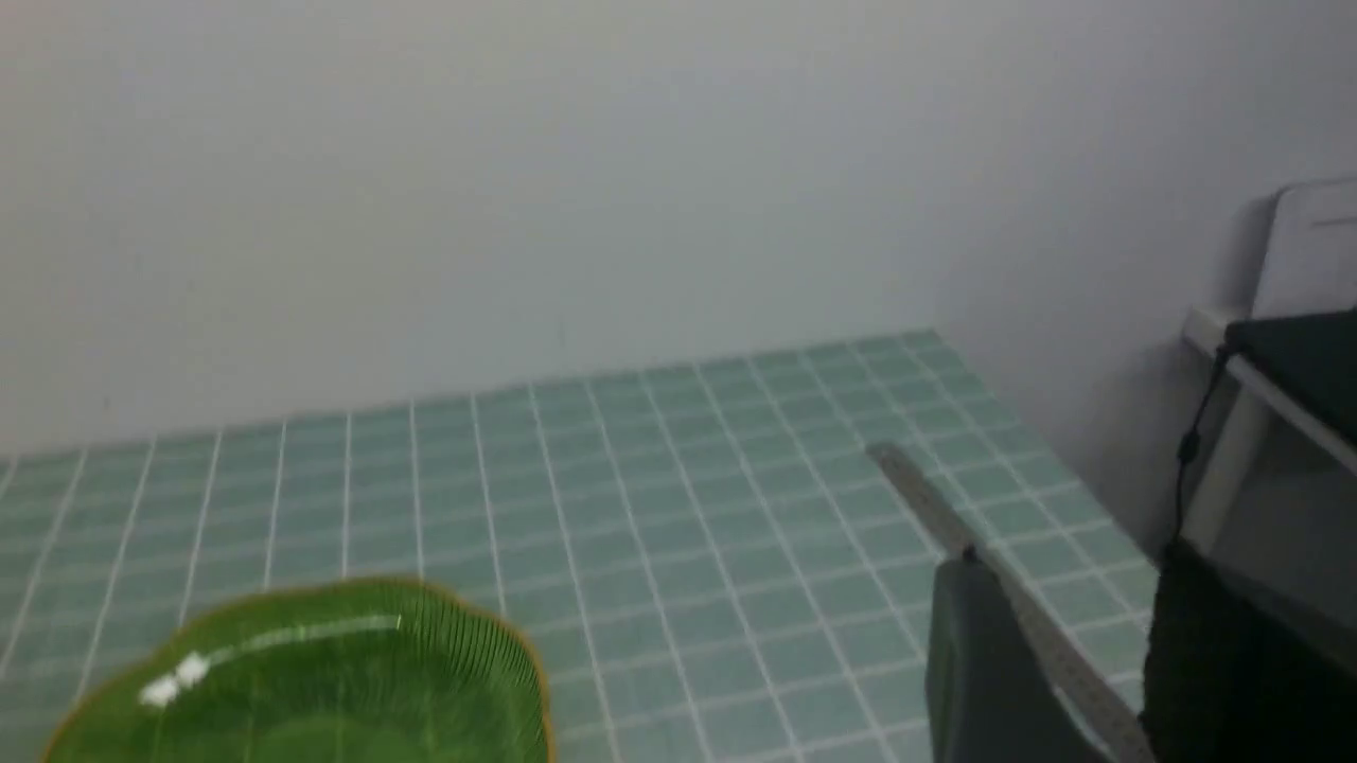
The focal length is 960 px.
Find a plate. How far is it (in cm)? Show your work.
Pixel: (319, 679)
Endpoints: (128, 669), (542, 669)
Size in pixels = 542 - 128 = 414 px
Physical size ≈ 21.3 cm
Distance from the camera = focal length × physical size / size in pixels = 960 × 21.3 / 414 = 49.4 cm
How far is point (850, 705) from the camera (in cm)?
52.4
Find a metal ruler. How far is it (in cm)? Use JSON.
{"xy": [922, 492], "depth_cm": 65.7}
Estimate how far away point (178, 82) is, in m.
0.574
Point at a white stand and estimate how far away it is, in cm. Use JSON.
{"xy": [1251, 424], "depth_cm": 94.2}
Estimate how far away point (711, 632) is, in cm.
56.3
